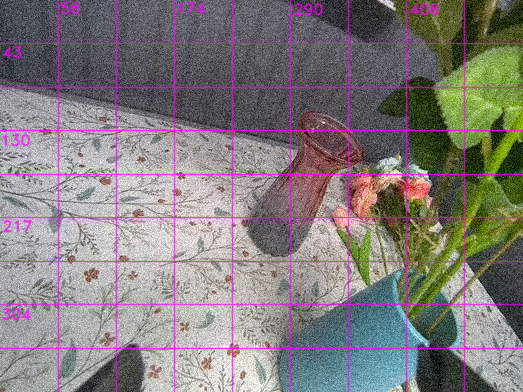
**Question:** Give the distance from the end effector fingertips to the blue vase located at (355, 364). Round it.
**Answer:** 8 in

